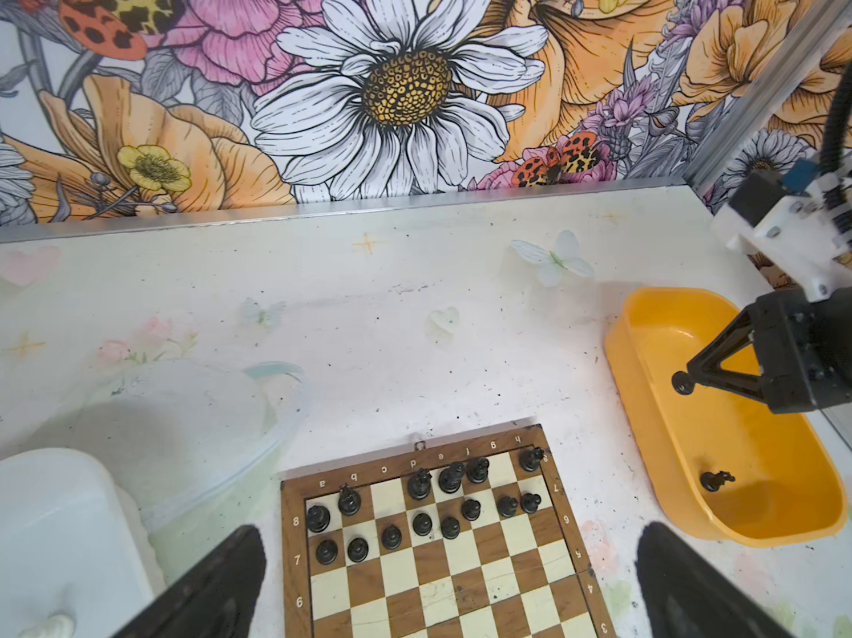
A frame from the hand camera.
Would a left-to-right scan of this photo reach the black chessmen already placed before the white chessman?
No.
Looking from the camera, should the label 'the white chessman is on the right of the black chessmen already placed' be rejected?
Yes.
